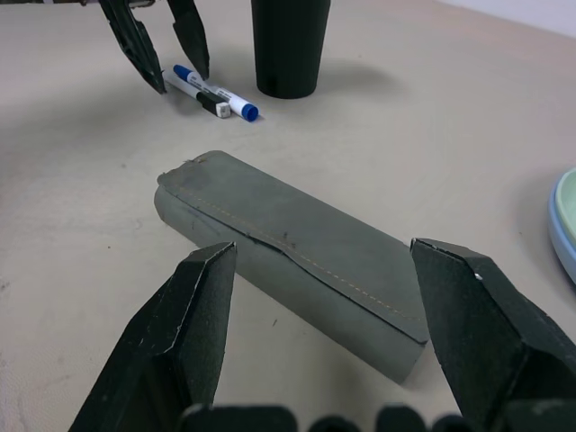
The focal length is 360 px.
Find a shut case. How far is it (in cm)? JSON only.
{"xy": [292, 254], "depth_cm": 15.6}
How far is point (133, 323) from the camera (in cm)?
6.6
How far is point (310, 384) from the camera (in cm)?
14.4
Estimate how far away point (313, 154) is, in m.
0.258
